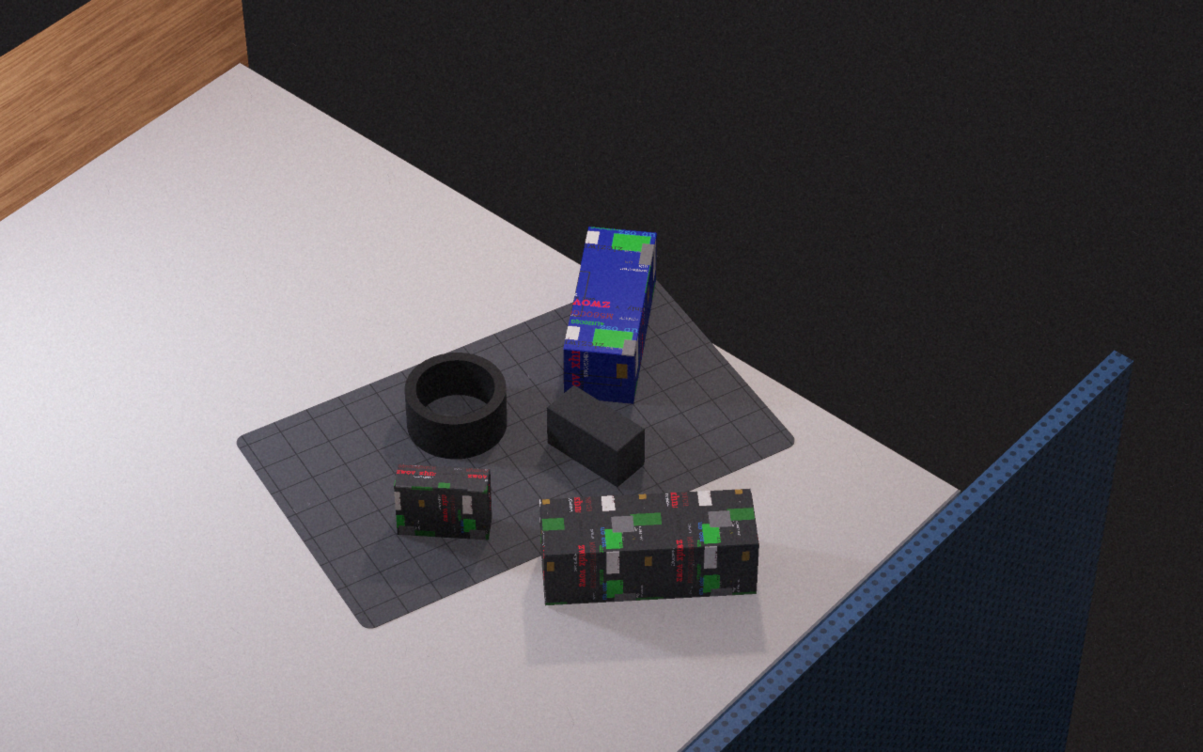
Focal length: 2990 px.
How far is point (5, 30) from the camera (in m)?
4.51
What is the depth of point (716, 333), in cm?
404.2
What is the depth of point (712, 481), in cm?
285.0
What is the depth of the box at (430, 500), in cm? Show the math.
True size ≈ 8.9 cm
Edge pixels: (395, 499), (491, 504)
Apparent size = √((491 - 395)² + (504 - 499)²) = 96 px
Depth = focal length · true size / apparent size = 2990 · 8.9 / 96 = 277.2 cm
